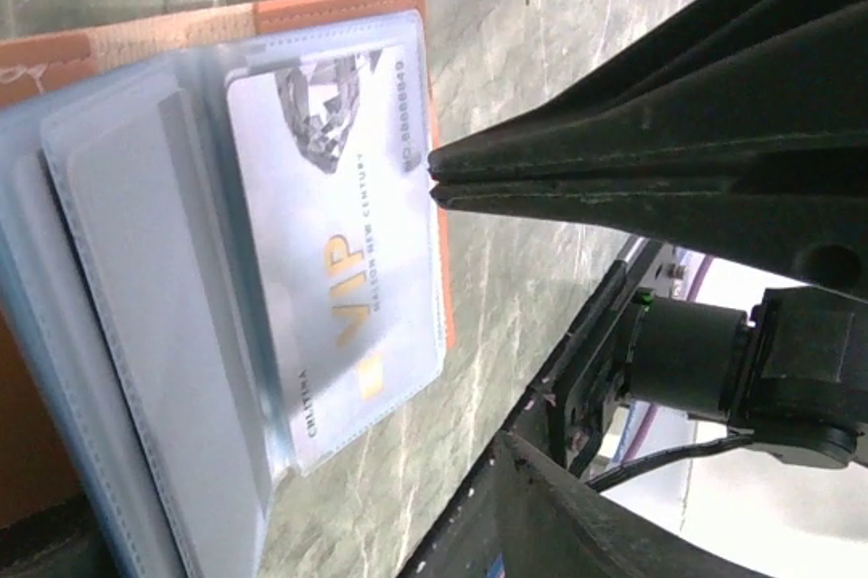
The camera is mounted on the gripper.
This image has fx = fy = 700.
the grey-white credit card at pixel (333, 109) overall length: 9.0 cm.
